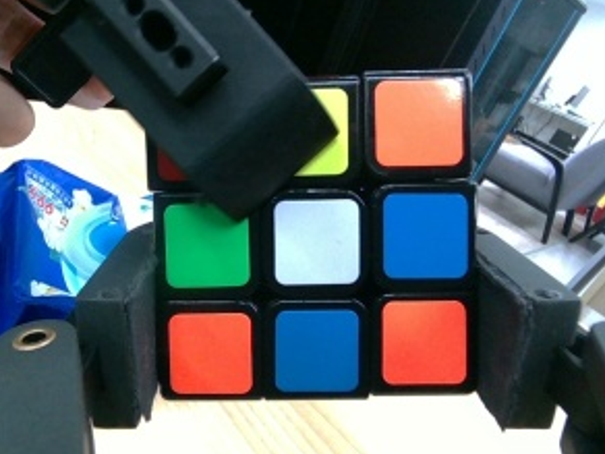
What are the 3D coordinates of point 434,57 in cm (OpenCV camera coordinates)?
(37.8, -49.2, 132.9)

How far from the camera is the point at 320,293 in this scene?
0.259ft

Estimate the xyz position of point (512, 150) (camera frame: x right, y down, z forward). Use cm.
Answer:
(143.2, -52.5, 318.4)

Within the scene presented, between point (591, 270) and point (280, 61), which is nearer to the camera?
point (280, 61)

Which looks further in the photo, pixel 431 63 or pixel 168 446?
pixel 431 63

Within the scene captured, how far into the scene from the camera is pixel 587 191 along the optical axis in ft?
10.594

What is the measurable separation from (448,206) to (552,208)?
3.375m

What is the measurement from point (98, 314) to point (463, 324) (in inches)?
2.38

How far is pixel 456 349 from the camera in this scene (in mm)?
81

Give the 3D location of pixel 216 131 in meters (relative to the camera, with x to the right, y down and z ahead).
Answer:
(-0.012, -0.014, 0.064)

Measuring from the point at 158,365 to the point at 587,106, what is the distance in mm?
4889

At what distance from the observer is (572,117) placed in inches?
165.10

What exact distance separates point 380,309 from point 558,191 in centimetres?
336.1

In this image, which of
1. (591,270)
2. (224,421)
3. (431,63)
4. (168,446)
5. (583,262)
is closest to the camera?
(168,446)

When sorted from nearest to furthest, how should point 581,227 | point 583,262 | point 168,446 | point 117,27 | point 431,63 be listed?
point 117,27 → point 168,446 → point 431,63 → point 583,262 → point 581,227

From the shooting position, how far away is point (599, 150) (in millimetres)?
3000

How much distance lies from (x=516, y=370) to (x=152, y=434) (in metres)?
0.165

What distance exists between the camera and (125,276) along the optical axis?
0.232 ft

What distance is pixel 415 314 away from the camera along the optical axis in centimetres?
8.0

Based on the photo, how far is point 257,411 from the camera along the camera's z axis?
0.220 meters

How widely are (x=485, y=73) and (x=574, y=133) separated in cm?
315.2

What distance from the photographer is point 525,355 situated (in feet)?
0.230

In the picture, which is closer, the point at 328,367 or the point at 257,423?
the point at 328,367
